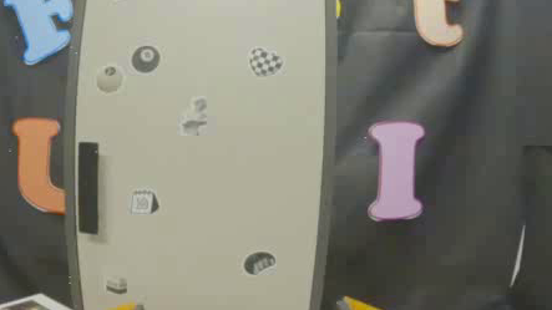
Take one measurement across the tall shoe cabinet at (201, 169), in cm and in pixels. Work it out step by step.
Physical span ≈ 38.2 cm
Opposite edges: (63, 165), (329, 174)
Span in pixels = √((329 − 63)² + (174 − 165)²) = 266 px
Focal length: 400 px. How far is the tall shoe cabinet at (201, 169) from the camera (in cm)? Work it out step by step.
Distance = focal length × physical span ÷ span in pixels = 400 × 38.2 ÷ 266 = 57.4 cm
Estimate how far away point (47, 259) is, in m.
1.158
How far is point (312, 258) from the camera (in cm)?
52.8
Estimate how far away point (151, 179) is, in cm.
55.2
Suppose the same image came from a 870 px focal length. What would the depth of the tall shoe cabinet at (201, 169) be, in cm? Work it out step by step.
Distance = focal length × physical span ÷ span in pixels = 870 × 38.2 ÷ 266 = 124.9 cm
